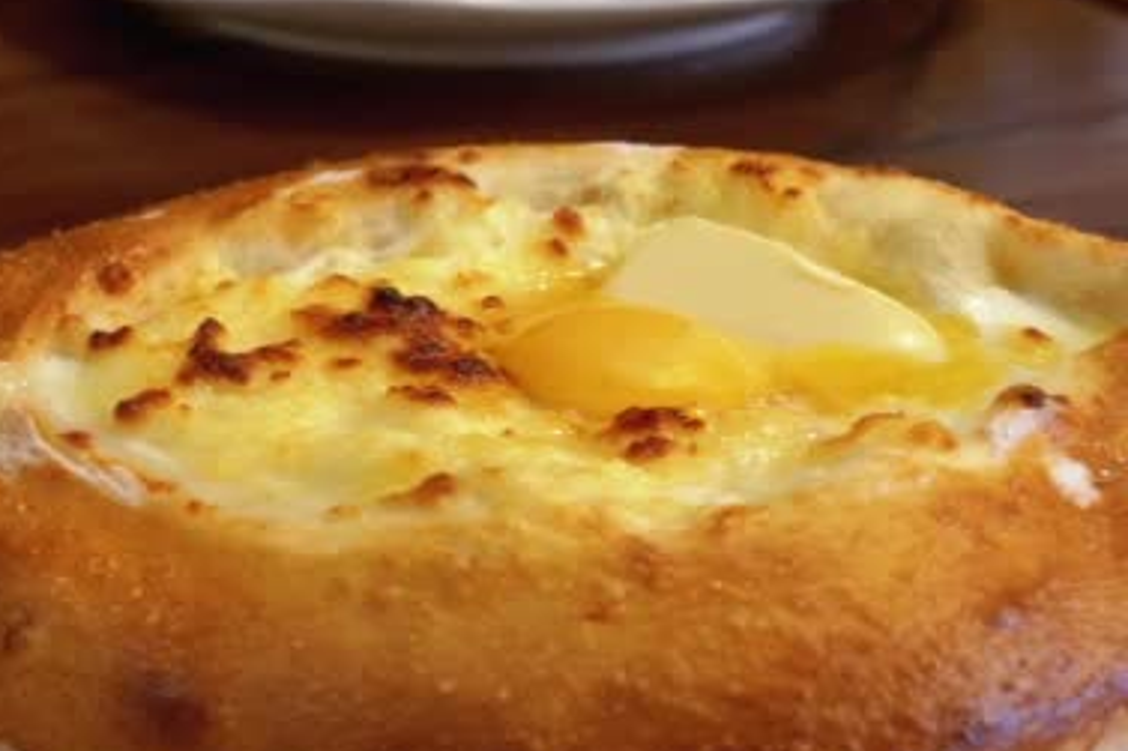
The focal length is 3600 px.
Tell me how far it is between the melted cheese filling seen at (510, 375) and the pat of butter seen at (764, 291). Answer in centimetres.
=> 4.0 cm
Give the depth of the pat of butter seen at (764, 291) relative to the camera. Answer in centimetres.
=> 50.9 cm
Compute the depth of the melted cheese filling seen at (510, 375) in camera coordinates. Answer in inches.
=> 19.6 in
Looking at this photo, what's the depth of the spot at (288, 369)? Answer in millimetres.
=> 495 mm
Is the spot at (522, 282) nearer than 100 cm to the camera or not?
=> yep
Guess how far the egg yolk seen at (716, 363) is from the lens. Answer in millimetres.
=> 493 mm
